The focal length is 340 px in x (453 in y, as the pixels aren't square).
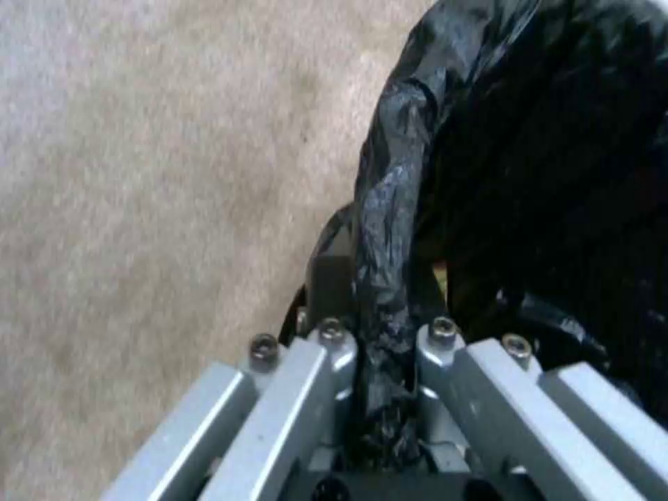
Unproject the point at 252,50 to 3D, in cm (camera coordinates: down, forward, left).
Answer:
(-17.2, 39.0, 9.3)

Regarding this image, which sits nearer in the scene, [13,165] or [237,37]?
[13,165]

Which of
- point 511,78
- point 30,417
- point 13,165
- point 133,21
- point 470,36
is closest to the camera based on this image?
point 470,36

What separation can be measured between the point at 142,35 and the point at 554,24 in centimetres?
36.5

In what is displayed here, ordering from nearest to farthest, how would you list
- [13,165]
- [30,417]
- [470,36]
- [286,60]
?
[470,36] < [30,417] < [13,165] < [286,60]

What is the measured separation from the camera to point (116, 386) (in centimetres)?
26.2

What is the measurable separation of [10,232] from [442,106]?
32.5cm

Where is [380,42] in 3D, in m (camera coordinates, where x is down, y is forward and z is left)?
(-0.216, 0.471, -0.066)

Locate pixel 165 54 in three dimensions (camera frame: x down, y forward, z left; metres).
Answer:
(-0.151, 0.349, 0.174)

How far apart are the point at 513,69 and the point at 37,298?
1.112 ft

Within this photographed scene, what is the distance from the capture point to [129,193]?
0.301 m

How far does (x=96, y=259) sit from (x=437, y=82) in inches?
11.24

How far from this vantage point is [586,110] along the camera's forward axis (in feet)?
0.546

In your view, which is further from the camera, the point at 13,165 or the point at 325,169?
the point at 325,169

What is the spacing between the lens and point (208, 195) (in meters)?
0.327

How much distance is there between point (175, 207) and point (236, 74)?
0.137 m

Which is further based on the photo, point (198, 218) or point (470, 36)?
point (198, 218)

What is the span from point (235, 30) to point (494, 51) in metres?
0.329

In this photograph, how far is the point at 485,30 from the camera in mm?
137

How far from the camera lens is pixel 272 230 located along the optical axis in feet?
1.123

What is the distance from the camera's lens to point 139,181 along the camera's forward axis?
0.307 meters

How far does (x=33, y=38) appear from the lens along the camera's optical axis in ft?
1.003

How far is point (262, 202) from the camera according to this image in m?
0.346
